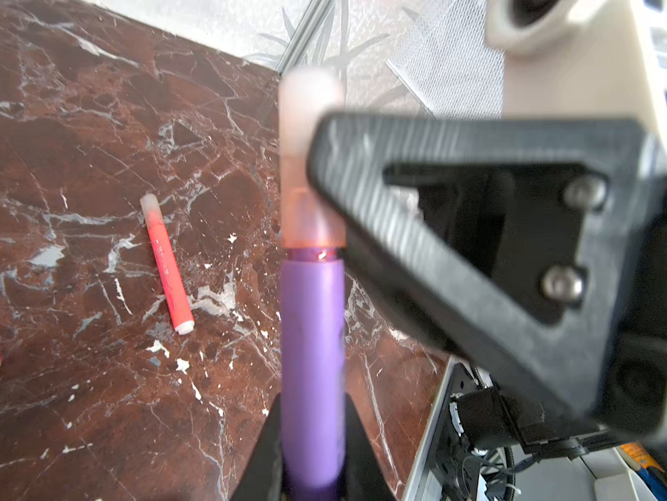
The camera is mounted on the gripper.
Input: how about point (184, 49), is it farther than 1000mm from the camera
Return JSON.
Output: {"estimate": false}
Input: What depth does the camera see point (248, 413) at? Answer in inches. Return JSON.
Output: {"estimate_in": 9.1}
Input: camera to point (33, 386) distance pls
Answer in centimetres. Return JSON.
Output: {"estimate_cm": 15.7}
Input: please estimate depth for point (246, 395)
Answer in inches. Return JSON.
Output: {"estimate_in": 9.4}
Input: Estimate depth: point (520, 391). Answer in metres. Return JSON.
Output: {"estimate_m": 0.070}
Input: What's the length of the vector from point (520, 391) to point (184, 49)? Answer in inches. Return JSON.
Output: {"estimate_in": 24.5}
